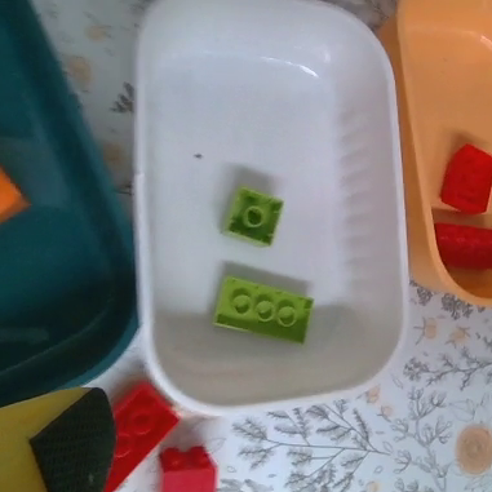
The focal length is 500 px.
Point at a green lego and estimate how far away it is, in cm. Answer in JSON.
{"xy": [251, 307], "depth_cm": 32.7}
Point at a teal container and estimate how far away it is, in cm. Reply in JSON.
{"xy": [21, 307], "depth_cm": 29.0}
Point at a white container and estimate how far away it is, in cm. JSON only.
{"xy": [265, 88], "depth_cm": 36.2}
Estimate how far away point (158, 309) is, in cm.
31.1
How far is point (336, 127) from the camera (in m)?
0.38
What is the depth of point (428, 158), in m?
0.41
